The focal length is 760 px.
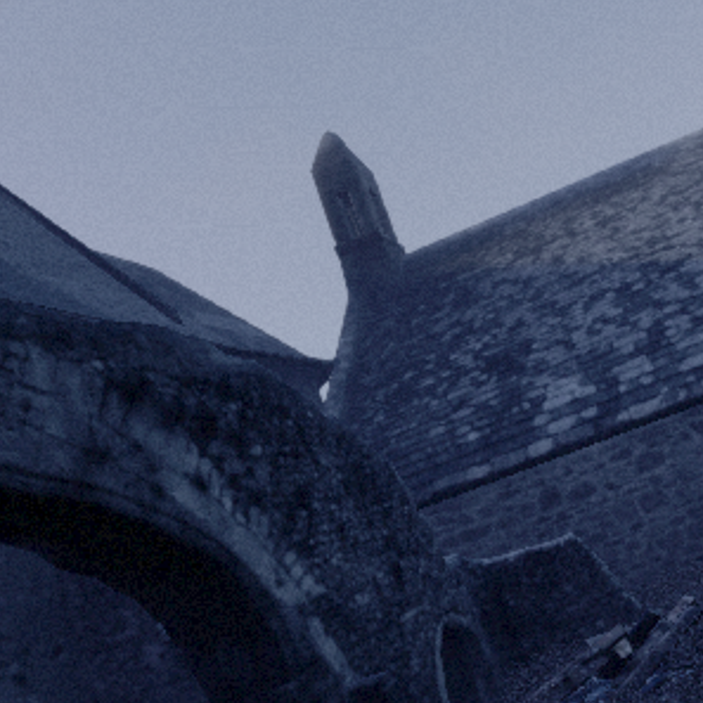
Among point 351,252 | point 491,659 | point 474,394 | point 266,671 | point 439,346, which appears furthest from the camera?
point 351,252

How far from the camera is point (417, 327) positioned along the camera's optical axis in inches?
679

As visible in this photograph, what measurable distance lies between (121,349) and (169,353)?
19.6 inches

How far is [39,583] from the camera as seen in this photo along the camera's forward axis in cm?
1043

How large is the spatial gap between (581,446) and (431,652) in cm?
510

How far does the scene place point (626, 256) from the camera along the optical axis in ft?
49.7

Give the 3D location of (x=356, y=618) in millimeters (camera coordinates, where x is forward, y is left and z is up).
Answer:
(7144, -94, -2479)

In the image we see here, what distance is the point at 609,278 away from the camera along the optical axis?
1490cm

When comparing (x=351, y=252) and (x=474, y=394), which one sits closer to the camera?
(x=474, y=394)

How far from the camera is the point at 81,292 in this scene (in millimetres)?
14447

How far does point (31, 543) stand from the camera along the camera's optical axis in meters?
5.52

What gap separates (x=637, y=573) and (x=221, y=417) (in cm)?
812

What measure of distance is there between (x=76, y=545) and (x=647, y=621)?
20.6ft

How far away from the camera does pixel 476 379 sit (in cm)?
1462

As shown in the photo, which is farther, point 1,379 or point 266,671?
point 266,671

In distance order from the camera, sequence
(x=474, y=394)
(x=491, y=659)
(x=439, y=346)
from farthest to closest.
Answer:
1. (x=439, y=346)
2. (x=474, y=394)
3. (x=491, y=659)

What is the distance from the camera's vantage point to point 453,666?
9.28 metres

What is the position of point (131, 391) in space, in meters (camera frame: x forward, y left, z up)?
(5.82, 1.49, -0.29)

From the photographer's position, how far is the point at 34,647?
9977mm

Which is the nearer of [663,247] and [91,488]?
[91,488]

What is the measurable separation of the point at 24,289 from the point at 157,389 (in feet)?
25.0

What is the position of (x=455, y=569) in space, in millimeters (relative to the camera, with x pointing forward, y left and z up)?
(9561, -1368, -2776)

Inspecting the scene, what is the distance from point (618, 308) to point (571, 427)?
10.2 feet
